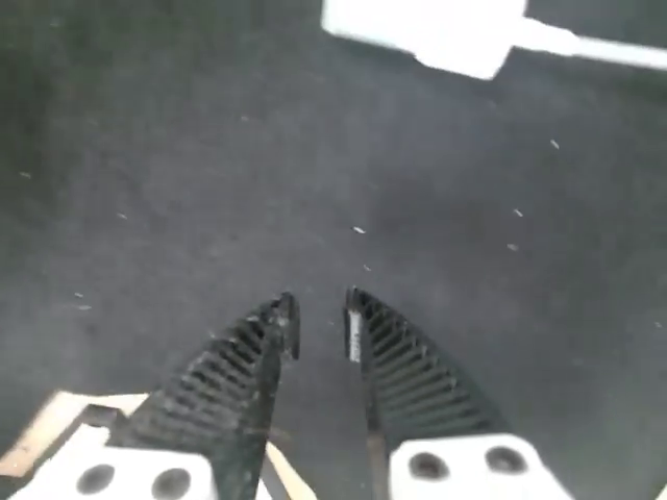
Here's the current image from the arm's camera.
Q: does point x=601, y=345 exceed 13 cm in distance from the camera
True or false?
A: True.
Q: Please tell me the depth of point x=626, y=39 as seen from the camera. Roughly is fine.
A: 12 cm.
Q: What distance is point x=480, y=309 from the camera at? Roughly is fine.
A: 16 cm.
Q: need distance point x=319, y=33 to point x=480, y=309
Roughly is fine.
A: 10 cm.
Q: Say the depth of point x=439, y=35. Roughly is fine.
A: 12 cm.
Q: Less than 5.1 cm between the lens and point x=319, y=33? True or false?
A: False.
